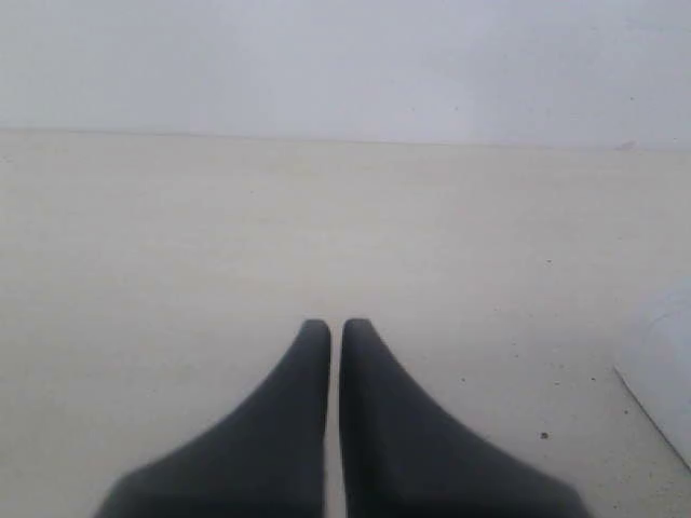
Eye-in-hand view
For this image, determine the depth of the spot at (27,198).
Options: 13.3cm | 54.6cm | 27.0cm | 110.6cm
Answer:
54.6cm
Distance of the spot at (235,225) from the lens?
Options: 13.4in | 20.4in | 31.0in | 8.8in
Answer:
20.4in
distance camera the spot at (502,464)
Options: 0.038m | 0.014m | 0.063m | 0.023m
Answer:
0.063m
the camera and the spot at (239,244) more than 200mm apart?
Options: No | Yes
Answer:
Yes
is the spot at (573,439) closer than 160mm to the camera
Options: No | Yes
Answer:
No
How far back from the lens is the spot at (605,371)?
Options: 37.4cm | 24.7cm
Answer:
37.4cm
